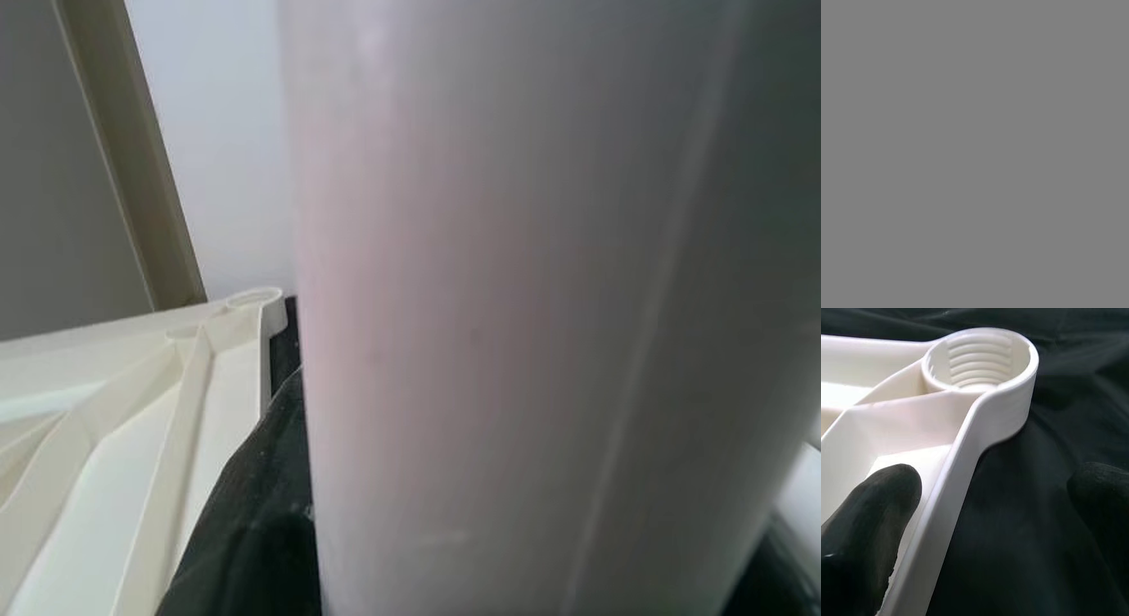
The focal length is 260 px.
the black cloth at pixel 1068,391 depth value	6 inches.
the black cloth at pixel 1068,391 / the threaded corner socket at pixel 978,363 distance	2 inches.
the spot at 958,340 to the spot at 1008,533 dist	4 inches.
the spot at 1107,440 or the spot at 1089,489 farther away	The spot at 1107,440.
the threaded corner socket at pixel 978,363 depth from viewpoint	6 inches.
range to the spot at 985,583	4 inches.
